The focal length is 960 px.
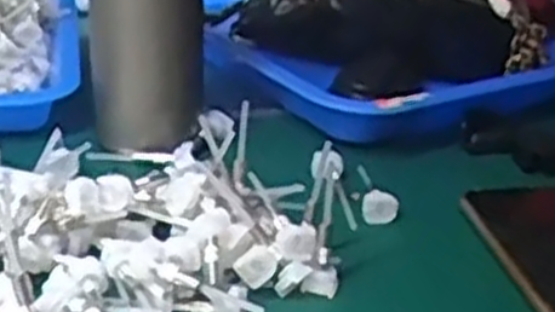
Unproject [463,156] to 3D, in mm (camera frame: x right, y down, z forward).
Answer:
(117, 0, 593)

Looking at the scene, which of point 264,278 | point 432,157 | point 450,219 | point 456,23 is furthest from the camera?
point 456,23

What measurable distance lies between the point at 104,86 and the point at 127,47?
0.029 metres

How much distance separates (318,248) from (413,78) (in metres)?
0.245

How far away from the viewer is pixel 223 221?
1.513 feet

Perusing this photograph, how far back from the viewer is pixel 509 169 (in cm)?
57.4

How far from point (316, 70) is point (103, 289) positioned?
297 mm

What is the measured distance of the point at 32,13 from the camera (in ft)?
2.300

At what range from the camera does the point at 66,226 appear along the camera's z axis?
47.1 centimetres

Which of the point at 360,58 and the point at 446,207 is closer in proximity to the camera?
the point at 446,207

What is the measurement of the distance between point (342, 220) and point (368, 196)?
0.020 metres

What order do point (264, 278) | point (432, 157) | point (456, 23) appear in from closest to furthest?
point (264, 278) < point (432, 157) < point (456, 23)

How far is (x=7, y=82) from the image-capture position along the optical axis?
0.647 metres

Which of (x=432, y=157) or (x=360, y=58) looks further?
(x=360, y=58)

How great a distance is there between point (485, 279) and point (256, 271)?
0.118 m

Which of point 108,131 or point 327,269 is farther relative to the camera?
point 108,131

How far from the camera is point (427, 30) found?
64.2cm

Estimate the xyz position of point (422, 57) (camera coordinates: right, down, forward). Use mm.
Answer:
(100, -68, 654)

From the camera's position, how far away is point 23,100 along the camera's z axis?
609mm

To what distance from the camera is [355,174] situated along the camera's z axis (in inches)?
22.23

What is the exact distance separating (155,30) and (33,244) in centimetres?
16.7

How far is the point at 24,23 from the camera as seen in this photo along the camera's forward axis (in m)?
0.694

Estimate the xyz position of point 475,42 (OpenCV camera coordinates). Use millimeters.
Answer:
(136, -78, 651)
